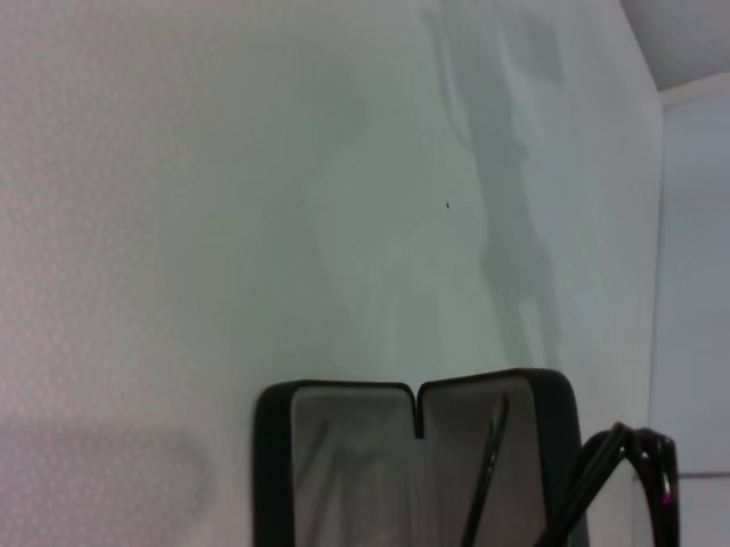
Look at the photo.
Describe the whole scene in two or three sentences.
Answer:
A pale, mostly bare surface fills most of the view, with a pinkish speckled look on the left and soft grey shadows across it. At the bottom is a black-edged part with grey inner faces and a narrow notch at its top, with a black cable-like loop to its right. Plain pale panels are visible along the right side.
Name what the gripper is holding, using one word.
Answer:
Nothing
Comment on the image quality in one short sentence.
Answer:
The image is dim and slightly soft, with a pinkish tint on the left.
Which is nearer to the camera, would you say: the spot at (275, 457) or the point at (256, 78)? Answer in JSON.
Answer:
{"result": "spot at (275, 457)"}
Farther one, the point at (186, 76) or the point at (364, 104)? Answer in JSON.
Answer:
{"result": "point at (364, 104)"}
